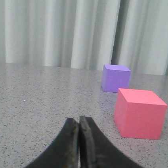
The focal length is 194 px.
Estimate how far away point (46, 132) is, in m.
0.30
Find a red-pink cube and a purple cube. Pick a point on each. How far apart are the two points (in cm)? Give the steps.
Red-pink cube: at (140, 113), depth ~ 29.1 cm
Purple cube: at (115, 77), depth ~ 48.5 cm
Difference across the image ~ 6.2 cm
Depth difference = 48.5 - 29.1 = 19.4 cm
Straight-line distance = sqrt(difference across the image**2 + depth difference**2) = sqrt(6.2**2 + 19.4**2) = 20.4 cm
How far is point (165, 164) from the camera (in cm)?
25.4
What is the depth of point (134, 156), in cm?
26.3
